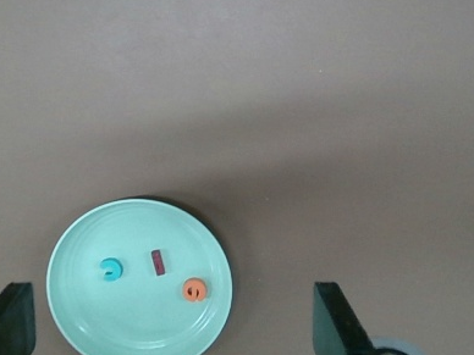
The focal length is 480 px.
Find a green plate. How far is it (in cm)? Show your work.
Pixel: (134, 322)
Edges: (47, 286), (231, 286)
Apparent size = 231 - 47 = 184 px
Physical size ≈ 19.6 cm
Distance from the camera = focal length · physical size / apparent size = 480 · 19.6 / 184 = 51.1 cm
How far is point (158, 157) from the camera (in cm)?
50.8
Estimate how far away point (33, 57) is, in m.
0.498
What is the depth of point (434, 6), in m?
0.487
